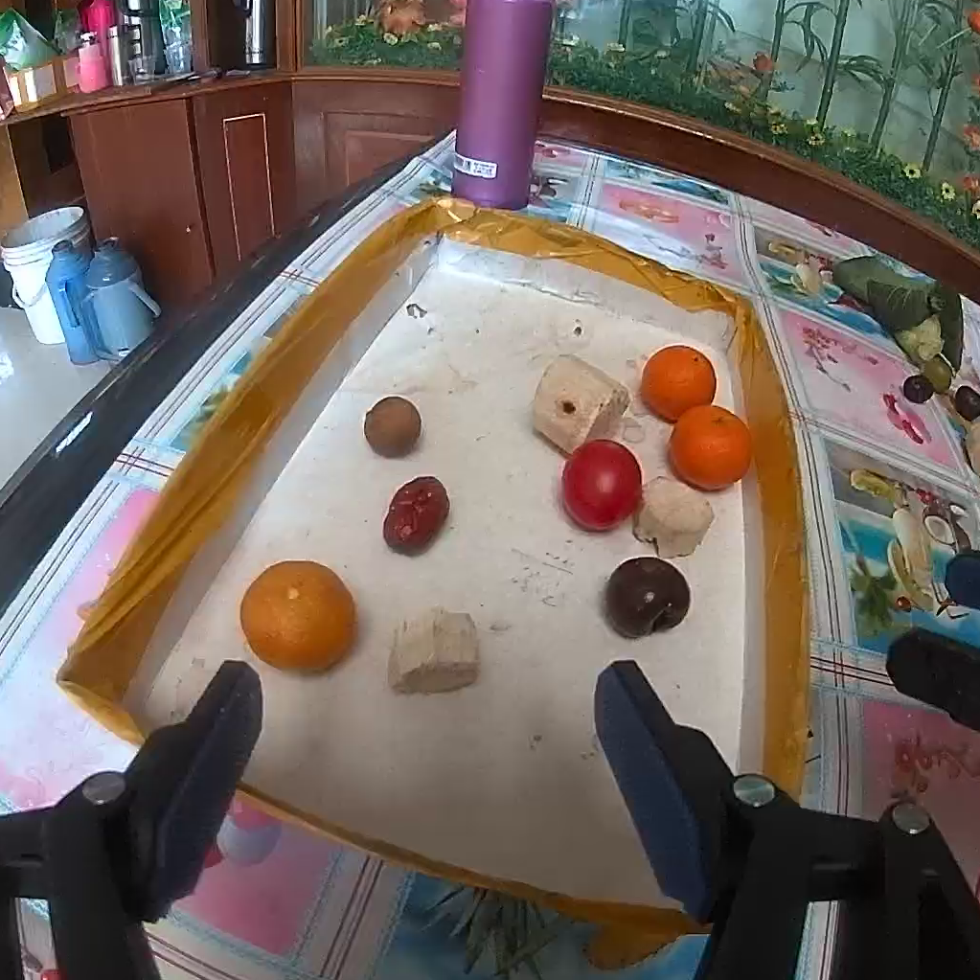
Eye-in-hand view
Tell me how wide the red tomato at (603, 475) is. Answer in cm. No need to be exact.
3 cm wide.
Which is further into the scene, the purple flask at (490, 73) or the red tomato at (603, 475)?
The more distant is the purple flask.
